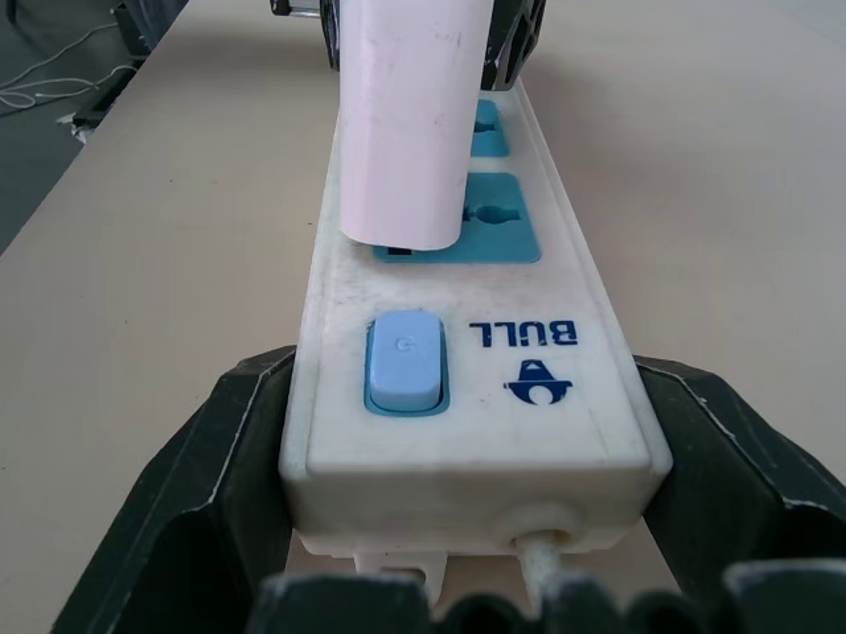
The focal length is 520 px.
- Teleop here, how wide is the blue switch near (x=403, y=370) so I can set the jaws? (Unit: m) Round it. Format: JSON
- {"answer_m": 0.01}
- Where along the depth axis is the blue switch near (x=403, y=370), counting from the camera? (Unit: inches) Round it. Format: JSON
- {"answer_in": 3}
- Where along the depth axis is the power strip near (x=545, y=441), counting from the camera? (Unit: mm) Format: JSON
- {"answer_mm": 75}
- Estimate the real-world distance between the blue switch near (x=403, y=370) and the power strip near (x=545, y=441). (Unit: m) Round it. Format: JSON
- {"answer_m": 0.02}
